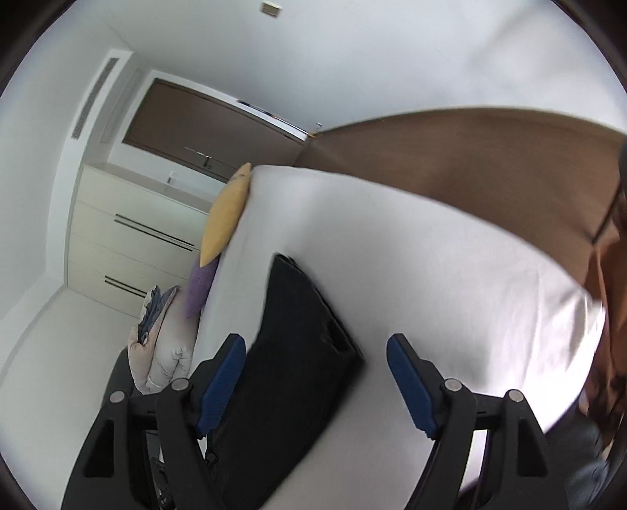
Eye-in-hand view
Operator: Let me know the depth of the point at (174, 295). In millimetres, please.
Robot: 1372 millimetres
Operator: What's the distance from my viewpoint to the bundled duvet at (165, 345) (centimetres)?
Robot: 109.4 centimetres
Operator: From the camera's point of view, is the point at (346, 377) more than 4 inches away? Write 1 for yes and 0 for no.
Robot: 1
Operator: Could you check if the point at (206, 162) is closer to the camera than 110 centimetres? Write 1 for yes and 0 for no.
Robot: 0
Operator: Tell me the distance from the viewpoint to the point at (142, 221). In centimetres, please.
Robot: 223.2 centimetres
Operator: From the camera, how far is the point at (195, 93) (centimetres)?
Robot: 222.4 centimetres
